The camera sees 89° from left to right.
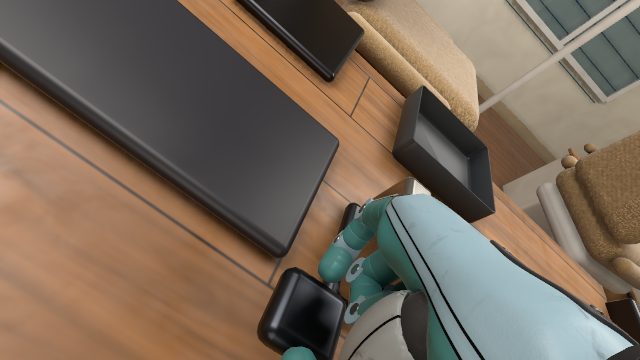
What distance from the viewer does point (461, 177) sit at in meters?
0.58

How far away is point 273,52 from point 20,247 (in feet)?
1.11

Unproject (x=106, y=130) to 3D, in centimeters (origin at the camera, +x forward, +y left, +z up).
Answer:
(23.6, 15.5, 3.6)

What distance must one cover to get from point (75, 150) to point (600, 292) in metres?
0.98

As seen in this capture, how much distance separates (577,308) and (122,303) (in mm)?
228

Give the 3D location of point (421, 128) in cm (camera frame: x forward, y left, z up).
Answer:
(57.9, -18.0, 9.2)

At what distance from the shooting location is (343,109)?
0.46 m

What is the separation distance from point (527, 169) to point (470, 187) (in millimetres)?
4097

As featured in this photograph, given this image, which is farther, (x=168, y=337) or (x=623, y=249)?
(x=623, y=249)

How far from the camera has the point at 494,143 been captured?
371.3cm

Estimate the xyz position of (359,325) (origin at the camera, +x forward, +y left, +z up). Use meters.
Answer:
(0.101, -0.012, -0.045)

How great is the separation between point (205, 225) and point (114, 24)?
0.19 metres

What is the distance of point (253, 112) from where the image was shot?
12.90 inches

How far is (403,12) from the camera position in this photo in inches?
50.38

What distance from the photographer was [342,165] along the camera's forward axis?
40.1 centimetres

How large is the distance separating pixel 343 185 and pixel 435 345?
308mm

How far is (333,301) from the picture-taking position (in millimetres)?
186

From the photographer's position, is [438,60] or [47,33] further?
[438,60]

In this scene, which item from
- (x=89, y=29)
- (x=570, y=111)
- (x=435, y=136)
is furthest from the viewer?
(x=570, y=111)

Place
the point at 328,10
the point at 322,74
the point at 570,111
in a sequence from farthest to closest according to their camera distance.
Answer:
1. the point at 570,111
2. the point at 328,10
3. the point at 322,74

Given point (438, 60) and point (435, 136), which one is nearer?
point (435, 136)

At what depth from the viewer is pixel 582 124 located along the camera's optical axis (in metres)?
4.23

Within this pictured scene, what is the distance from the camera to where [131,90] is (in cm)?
25.8
